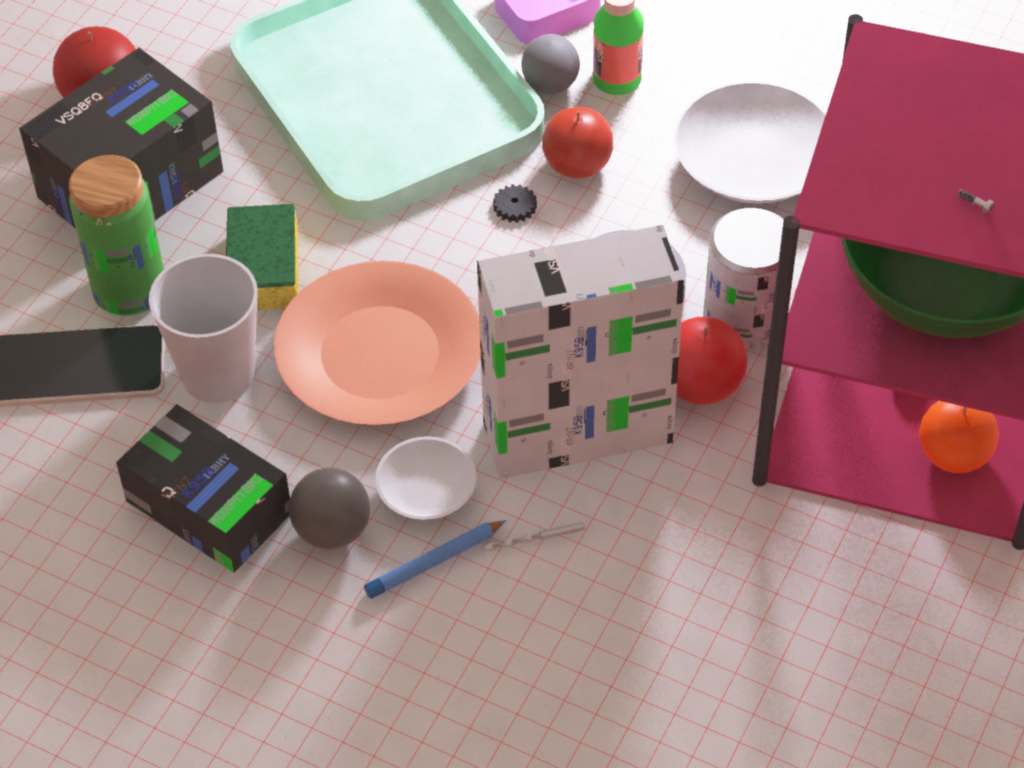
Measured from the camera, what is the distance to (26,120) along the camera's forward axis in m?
2.202

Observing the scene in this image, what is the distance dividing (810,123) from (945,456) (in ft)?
1.343

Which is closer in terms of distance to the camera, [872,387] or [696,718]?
[696,718]

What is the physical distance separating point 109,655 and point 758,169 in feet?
2.481

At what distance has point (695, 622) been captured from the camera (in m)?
1.851

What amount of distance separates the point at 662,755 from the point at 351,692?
9.84 inches

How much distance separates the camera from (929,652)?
183.1 cm

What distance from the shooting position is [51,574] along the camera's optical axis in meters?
1.888

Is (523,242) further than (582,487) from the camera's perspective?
Yes

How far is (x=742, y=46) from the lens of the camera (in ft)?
7.379

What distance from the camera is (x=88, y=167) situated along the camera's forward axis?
1963 mm

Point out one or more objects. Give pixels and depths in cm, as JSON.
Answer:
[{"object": "bottle", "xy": [618, 47], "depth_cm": 216.1}, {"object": "marker", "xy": [431, 558], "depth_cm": 187.7}]

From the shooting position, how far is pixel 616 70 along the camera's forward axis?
2.185m

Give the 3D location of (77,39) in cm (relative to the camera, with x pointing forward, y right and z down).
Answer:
(216.0, -40.8, -32.4)

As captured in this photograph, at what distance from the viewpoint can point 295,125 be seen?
7.180 ft

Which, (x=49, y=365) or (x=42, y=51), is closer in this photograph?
(x=49, y=365)

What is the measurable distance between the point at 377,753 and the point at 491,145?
2.049ft

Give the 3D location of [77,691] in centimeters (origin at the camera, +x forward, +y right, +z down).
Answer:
(182.0, -34.4, 24.4)
